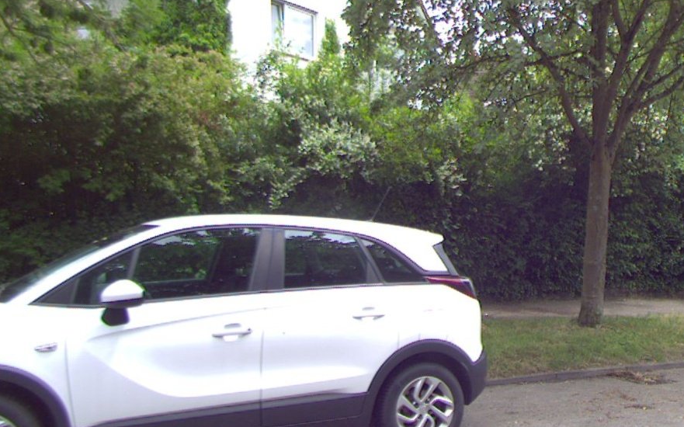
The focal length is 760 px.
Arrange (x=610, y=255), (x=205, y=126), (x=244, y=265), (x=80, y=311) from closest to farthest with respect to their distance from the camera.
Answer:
(x=80, y=311), (x=244, y=265), (x=205, y=126), (x=610, y=255)

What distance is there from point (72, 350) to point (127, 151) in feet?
22.7

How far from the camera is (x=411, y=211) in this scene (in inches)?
501

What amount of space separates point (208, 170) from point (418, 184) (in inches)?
134

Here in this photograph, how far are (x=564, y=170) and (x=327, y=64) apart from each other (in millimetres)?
4537

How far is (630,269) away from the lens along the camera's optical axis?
14956 millimetres

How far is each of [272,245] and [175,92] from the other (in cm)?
653

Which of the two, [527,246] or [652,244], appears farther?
[652,244]

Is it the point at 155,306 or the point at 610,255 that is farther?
the point at 610,255

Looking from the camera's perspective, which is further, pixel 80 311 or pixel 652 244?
pixel 652 244

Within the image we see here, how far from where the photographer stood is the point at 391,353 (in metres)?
5.15

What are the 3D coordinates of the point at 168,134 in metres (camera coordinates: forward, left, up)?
(11.20, 2.32, 1.03)

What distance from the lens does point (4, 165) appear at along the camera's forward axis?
1136 centimetres

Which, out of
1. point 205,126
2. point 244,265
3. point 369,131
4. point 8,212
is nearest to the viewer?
point 244,265

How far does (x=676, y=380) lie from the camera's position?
7619mm

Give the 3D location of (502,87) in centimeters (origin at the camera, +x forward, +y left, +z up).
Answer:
(1174, -251, 190)

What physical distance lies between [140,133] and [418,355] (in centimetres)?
703

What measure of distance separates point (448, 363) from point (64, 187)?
26.6 feet

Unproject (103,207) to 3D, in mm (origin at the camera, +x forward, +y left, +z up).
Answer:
(11225, 3185, 68)

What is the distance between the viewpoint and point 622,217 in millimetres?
14403

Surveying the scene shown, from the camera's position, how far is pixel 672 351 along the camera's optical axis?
8752 mm

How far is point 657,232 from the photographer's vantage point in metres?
14.8

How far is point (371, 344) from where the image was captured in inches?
198
